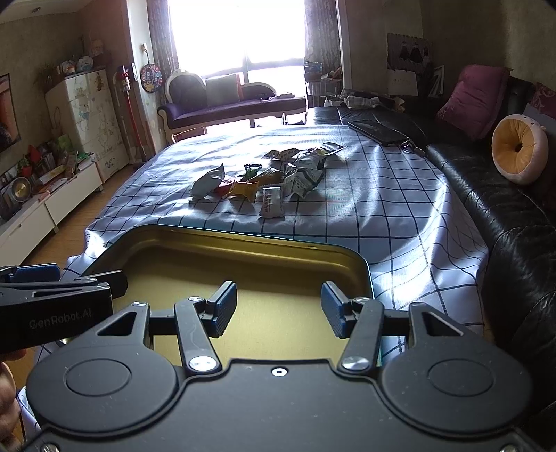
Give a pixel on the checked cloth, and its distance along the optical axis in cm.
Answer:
(399, 208), 34.2 cm

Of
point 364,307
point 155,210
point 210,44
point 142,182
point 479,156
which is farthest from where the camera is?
point 210,44

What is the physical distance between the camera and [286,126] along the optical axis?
2.182ft

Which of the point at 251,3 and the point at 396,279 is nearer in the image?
the point at 396,279

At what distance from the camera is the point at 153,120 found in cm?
251.9

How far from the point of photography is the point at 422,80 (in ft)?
6.327

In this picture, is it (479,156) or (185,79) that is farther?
(185,79)

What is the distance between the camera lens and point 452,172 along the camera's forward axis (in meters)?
0.957

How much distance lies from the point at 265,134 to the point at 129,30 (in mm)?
2679

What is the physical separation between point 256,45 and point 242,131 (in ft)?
8.987

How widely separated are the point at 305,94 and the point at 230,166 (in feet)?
8.719

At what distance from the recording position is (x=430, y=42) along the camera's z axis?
5.946 ft

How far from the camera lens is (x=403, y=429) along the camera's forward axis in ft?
0.110

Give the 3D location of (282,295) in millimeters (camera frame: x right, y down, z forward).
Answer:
(2, 73, 267)

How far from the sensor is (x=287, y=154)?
0.497 meters

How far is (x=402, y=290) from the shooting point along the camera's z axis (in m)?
0.212

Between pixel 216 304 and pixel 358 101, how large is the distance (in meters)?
2.108

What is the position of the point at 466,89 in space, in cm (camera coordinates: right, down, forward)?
(138.5, -102.2, 135.6)
